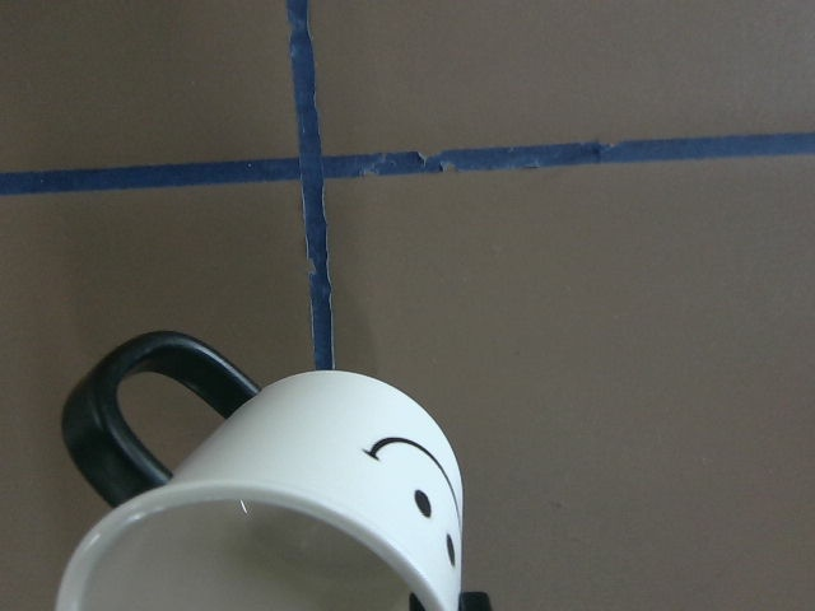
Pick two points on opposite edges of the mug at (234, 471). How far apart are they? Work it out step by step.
Actual span ≈ 9.9 cm
Endpoints: (82, 471), (459, 471)
Span in the image = 459 - 82 = 377 px
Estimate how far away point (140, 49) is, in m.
0.253
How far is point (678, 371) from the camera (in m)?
0.275
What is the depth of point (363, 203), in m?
0.263
